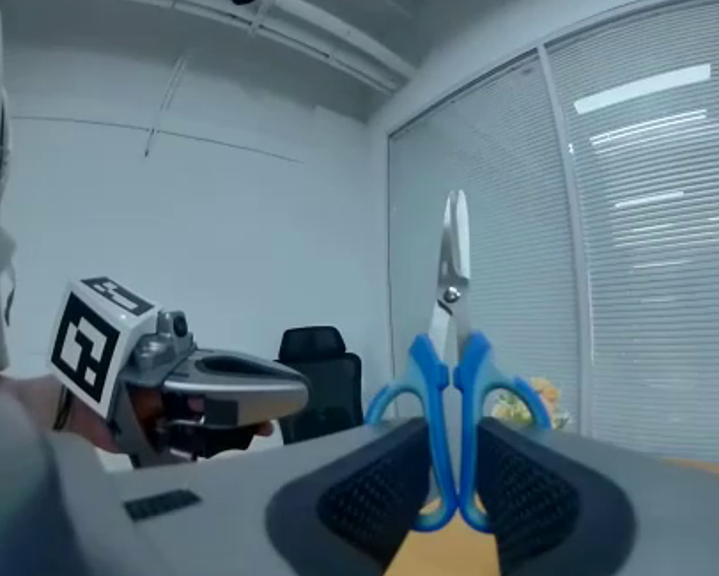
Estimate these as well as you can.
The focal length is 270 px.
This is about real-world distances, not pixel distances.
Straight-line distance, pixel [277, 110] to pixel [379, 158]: 75.5 centimeters.
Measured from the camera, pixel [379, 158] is 177.7 centimeters away.
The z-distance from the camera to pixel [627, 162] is 53.8 centimeters.
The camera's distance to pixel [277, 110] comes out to 161.9 centimeters.
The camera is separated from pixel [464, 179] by 117.2 centimeters.
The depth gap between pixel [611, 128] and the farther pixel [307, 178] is 112.5 centimeters.
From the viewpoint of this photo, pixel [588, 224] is 67.6 centimeters away.
